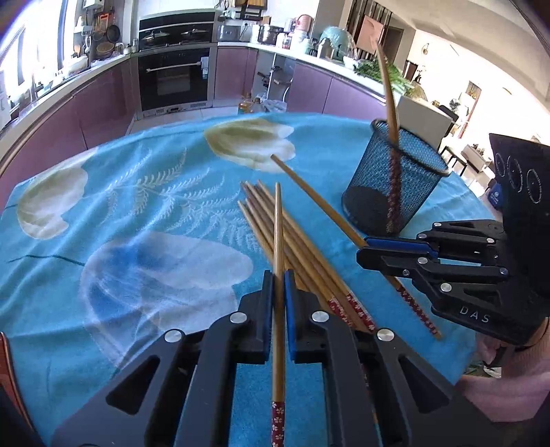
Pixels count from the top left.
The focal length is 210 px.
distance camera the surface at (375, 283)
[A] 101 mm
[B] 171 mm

[B]

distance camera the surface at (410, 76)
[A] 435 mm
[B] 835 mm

[B]

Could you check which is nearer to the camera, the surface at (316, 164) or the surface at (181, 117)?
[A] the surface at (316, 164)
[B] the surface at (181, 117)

[A]

